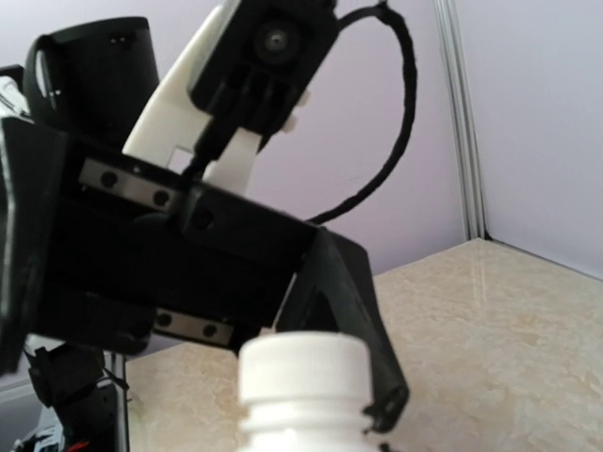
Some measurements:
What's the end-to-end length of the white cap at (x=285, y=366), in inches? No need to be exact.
1 inch or so.

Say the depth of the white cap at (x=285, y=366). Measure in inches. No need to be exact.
I'd say 3 inches.

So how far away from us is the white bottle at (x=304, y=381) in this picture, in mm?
I'd say 78 millimeters.

